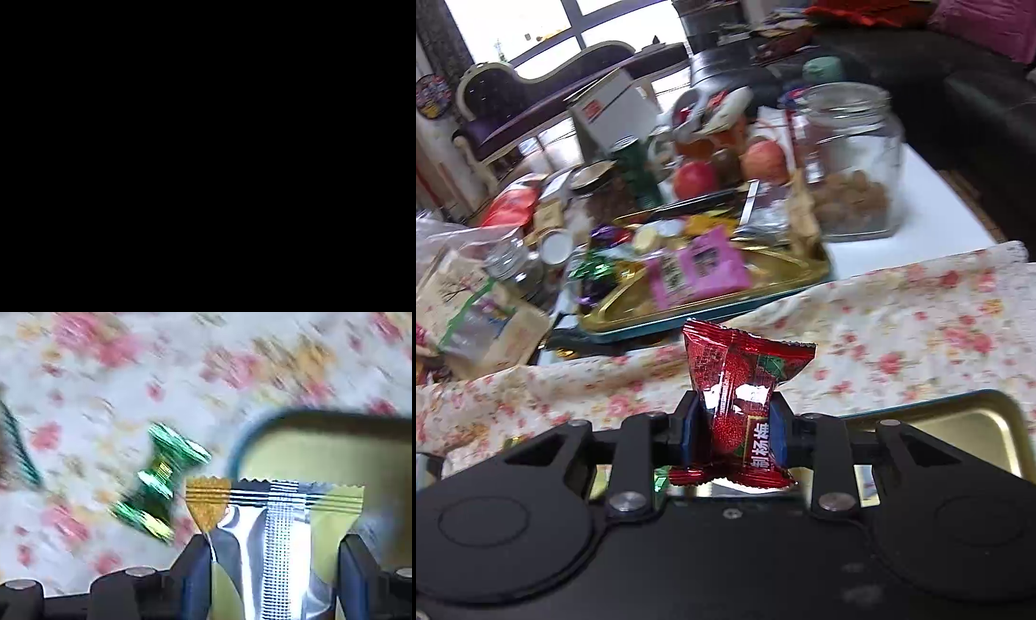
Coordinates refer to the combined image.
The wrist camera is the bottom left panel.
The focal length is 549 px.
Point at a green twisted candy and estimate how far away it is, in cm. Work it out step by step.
Pixel: (162, 482)
Edges: (139, 530), (183, 436)
Apparent size = √((183 − 139)² + (530 − 436)²) = 104 px
Actual size ≈ 5.8 cm
Depth = focal length × actual size / apparent size = 549 × 5.8 / 104 = 30.6 cm
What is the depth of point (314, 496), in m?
0.141
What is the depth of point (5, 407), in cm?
28.2
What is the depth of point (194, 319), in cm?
33.4
